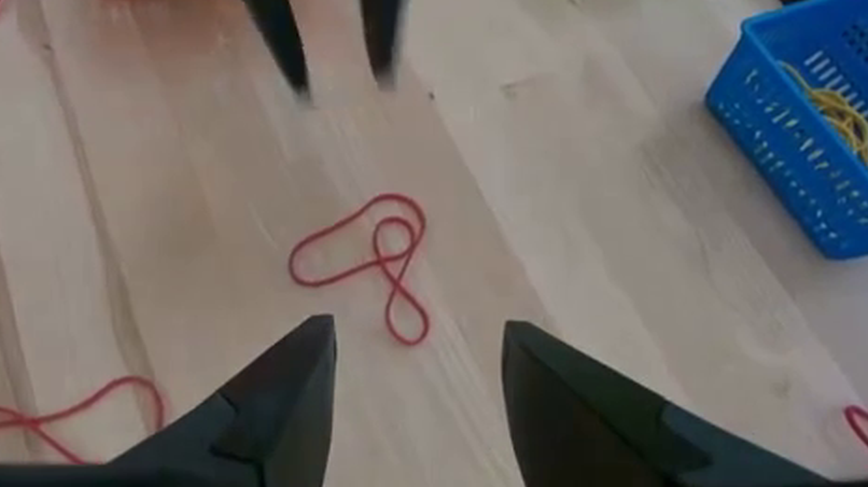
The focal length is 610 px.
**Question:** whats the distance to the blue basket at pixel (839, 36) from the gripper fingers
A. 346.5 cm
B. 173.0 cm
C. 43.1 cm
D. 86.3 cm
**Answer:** C

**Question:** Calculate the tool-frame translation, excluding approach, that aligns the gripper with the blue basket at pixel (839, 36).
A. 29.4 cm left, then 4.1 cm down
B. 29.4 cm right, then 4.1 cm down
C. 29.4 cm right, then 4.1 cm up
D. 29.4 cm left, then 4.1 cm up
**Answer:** C

